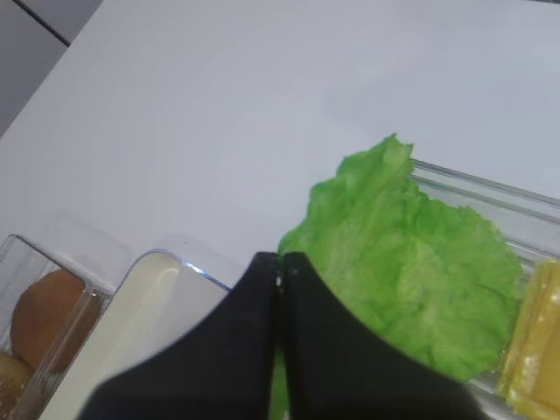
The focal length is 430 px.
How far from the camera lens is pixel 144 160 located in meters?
0.475

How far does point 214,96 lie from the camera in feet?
1.546

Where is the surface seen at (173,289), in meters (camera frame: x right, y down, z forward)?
(-0.098, 0.083, 0.385)

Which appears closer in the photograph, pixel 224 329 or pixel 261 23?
pixel 224 329

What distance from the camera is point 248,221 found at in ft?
1.278

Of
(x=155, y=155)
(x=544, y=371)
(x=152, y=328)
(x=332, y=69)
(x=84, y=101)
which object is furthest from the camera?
(x=84, y=101)

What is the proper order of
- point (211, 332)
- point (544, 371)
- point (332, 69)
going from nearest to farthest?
point (211, 332) → point (544, 371) → point (332, 69)

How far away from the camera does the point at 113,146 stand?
19.91 inches

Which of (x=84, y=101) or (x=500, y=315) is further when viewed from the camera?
(x=84, y=101)

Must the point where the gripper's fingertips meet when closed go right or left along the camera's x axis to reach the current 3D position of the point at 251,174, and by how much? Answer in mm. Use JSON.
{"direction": "left", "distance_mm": 29}

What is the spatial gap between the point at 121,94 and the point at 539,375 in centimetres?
51.1

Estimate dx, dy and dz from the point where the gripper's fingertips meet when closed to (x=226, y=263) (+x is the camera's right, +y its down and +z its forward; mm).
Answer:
(-50, 35, 259)

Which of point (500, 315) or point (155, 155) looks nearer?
point (500, 315)

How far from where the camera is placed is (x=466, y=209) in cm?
27.8

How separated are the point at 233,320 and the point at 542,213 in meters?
0.246

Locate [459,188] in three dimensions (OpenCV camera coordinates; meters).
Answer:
(0.112, -0.005, 0.270)

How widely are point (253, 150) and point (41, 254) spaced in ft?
0.888

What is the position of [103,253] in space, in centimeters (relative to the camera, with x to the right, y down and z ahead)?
(-18.5, 5.9, 44.5)

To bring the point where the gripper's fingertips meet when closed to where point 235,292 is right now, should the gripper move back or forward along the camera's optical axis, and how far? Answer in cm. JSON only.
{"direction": "back", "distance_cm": 3.0}

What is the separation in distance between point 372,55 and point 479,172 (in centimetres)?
15.7

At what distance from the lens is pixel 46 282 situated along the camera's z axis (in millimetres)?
422

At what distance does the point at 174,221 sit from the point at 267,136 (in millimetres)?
125

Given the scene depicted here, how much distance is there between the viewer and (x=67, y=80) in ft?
1.965

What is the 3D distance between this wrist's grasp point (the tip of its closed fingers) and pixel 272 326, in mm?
26

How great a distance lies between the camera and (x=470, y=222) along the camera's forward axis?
27.7 centimetres

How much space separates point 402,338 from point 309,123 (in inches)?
8.51

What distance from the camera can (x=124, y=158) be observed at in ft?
1.604
